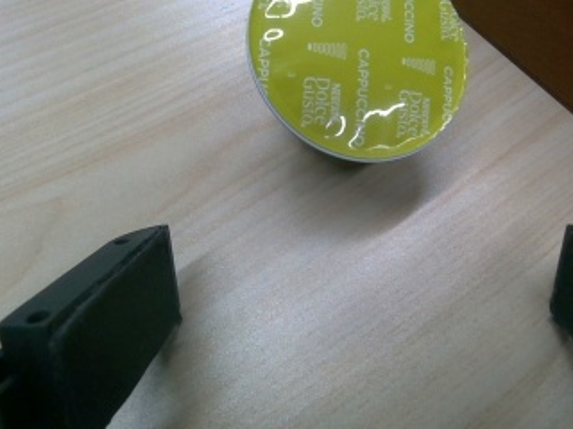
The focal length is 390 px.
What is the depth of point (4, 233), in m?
0.109
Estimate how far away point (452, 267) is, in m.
0.106
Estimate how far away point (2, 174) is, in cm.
11.8
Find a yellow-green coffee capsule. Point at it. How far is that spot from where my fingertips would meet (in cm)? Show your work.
Where the fingertips would meet: pixel (357, 240), depth: about 11.4 cm
Yellow-green coffee capsule: pixel (359, 59), depth: about 8.9 cm
Ahead = object depth - fingertip depth = 8.9 - 11.4 = -2.5 cm
Right of the fingertips: about -0.2 cm
Down from the fingertips: about -4.3 cm
Distance = sqrt(ahead^2 + right^2 + down^2) = sqrt((-2.5)^2 + (-0.2)^2 + (-4.3)^2) = 5.0 cm
